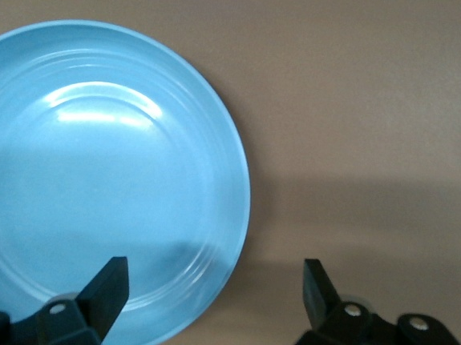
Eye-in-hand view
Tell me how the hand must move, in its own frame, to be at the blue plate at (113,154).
The fingertips will meet the blue plate at (113,154) after a gripper-frame move of 2.7 inches to the left, 2.2 inches up and 1.5 inches forward.

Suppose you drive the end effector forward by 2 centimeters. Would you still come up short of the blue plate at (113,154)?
yep

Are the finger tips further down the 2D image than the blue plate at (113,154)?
Yep.

